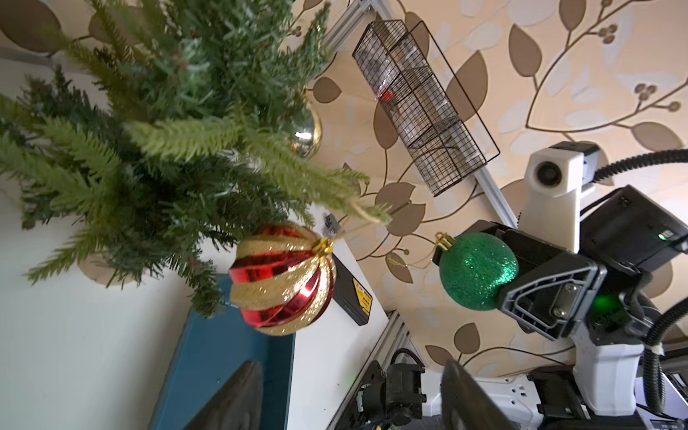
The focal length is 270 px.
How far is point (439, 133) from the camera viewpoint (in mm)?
642

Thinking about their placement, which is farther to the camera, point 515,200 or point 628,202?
point 515,200

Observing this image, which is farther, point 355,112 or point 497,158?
point 355,112

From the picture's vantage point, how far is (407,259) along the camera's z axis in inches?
31.54

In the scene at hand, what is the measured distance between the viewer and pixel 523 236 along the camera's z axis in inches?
9.47

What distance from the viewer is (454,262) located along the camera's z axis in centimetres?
20.2

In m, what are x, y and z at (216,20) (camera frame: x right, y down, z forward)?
(-0.074, -0.106, 0.161)

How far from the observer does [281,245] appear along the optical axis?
17.1cm

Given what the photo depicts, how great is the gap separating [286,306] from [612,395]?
0.462 metres

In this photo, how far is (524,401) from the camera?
0.449 metres

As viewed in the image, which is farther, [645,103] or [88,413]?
[645,103]

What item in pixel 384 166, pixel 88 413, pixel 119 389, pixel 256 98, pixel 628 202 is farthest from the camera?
pixel 384 166

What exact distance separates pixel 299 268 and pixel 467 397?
0.380 ft

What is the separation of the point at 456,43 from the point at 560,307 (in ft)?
2.070

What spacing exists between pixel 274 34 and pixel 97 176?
0.144 metres

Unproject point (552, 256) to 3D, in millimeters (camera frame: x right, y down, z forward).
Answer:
(178, 33, 221)

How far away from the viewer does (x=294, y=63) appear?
0.652 feet

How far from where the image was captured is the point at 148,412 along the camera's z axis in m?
0.322

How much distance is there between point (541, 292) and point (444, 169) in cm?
47.0

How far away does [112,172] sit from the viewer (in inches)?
7.45

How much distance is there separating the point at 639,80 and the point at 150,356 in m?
0.933

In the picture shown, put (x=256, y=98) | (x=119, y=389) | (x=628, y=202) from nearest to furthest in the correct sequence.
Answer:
(x=256, y=98), (x=628, y=202), (x=119, y=389)

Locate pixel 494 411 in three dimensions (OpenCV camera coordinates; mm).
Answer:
(39, 48, 67)
